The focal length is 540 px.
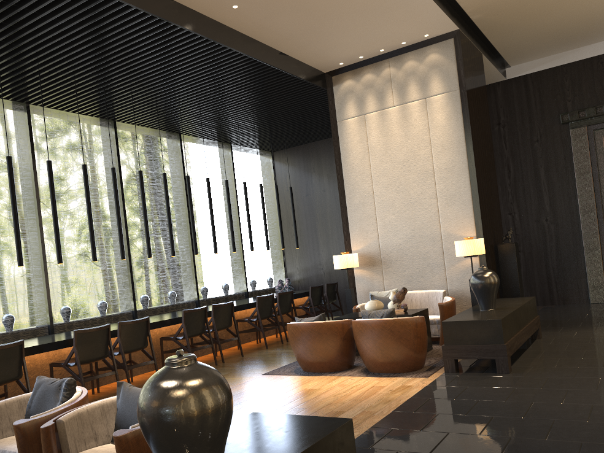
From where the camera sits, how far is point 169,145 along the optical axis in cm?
1016

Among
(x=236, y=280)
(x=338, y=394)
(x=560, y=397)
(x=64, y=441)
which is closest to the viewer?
(x=64, y=441)

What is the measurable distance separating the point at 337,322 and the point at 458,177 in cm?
297

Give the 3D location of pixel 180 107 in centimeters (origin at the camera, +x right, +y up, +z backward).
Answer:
(-193, 189, -876)

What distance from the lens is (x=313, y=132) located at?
1146 centimetres

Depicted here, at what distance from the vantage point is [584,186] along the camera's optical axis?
30.8 feet

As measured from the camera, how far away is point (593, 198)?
9317 millimetres

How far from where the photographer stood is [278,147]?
1255 cm

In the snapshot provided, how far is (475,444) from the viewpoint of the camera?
131 inches

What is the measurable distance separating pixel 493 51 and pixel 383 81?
7.69 ft

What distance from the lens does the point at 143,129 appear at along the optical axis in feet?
31.8

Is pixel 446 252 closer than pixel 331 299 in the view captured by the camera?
Yes

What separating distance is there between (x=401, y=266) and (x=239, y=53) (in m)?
3.71

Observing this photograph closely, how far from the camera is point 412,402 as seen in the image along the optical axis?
174 inches

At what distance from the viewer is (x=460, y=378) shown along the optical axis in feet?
16.6

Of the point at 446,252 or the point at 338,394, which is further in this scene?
the point at 446,252

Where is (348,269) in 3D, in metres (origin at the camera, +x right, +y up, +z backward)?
(0.73, -0.68, -8.45)

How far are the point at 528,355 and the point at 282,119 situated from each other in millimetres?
6172

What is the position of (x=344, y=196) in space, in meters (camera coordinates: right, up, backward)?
(0.67, 0.47, -8.52)

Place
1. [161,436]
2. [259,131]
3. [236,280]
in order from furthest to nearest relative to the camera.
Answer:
[236,280], [259,131], [161,436]

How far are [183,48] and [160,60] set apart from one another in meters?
0.48

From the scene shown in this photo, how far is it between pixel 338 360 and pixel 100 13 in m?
4.37

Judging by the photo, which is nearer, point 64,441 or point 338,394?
point 64,441
